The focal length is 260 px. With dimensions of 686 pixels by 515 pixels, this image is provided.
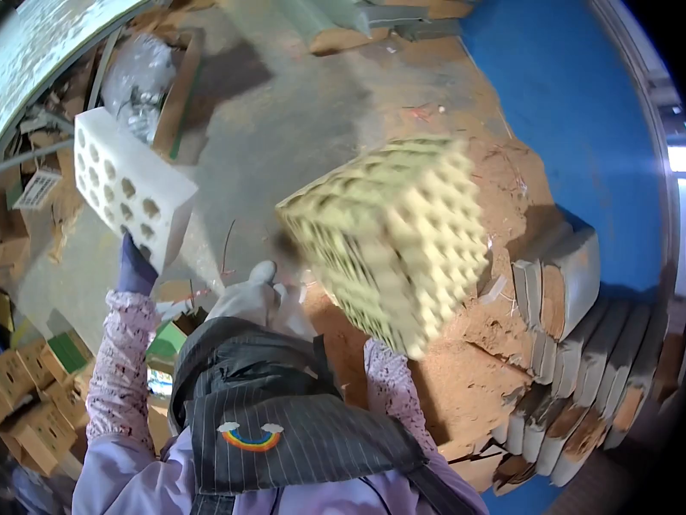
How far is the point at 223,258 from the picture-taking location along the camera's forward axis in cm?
120.2

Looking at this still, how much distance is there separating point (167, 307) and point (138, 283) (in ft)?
3.034

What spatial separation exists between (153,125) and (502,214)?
2043 millimetres

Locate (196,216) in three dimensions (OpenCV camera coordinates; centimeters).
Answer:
(-71.0, -20.3, 113.1)

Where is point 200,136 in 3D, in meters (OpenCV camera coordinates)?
(-0.704, -0.619, 1.089)

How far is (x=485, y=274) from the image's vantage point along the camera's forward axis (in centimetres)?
167.0

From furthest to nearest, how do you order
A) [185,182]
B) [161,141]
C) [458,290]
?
1. [161,141]
2. [458,290]
3. [185,182]

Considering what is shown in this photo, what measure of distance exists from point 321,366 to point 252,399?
182 mm

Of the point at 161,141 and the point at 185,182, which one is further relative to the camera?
the point at 161,141

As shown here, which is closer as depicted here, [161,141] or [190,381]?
[190,381]

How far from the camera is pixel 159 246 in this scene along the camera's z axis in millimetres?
324

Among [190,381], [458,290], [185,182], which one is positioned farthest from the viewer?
[458,290]

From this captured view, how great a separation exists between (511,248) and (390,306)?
1.669 metres

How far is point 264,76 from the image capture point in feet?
3.687

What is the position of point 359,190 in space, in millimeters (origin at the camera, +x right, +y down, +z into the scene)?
(24, -92, 357)

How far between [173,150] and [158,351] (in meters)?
0.943

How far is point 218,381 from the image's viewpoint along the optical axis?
35.2 cm

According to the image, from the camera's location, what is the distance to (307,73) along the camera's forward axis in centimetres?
117.7

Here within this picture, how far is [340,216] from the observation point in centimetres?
32.3

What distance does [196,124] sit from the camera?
106.9 cm

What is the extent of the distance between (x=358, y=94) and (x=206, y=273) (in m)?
1.278

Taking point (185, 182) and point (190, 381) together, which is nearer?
point (185, 182)

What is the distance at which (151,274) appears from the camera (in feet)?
1.176
